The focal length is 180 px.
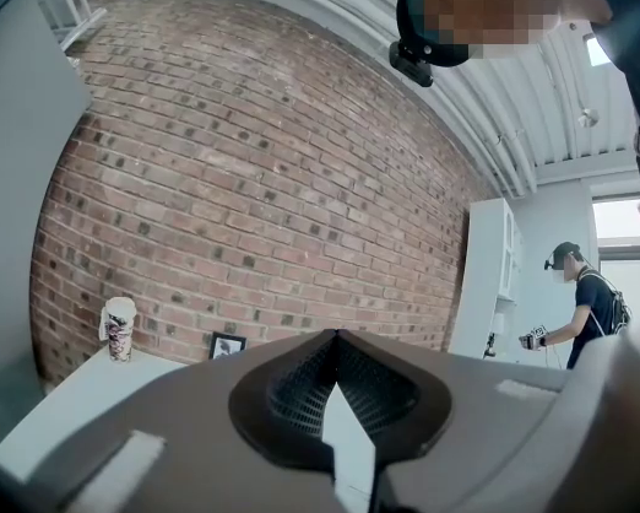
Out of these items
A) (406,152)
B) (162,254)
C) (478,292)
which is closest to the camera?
(162,254)

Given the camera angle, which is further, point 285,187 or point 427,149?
point 427,149

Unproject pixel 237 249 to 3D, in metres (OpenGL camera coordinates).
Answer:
(-0.264, 0.019, -0.569)

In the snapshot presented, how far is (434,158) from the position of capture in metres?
0.972

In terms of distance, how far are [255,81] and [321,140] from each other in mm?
364

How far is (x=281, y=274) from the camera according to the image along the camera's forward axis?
631 millimetres

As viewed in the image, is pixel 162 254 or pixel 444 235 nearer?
pixel 162 254

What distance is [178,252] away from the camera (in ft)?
1.625

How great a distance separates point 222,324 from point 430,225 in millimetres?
1107

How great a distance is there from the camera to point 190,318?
0.517 metres

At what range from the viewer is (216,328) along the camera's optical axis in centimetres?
55.1

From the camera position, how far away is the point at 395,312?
0.862 meters

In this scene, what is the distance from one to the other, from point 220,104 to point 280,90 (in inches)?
9.71

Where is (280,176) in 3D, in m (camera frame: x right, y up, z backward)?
(-0.141, 0.278, -0.606)

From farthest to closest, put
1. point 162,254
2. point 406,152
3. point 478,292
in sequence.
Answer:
point 478,292 > point 406,152 > point 162,254

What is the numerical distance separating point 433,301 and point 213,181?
123.5 centimetres

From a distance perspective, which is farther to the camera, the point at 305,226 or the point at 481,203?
the point at 481,203

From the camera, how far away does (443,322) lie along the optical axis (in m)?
1.064

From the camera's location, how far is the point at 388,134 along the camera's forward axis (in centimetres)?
80.1

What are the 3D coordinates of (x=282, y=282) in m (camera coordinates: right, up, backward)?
(-0.128, -0.091, -0.634)

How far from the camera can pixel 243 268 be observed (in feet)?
1.900

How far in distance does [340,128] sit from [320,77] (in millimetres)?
282

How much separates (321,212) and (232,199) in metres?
0.316
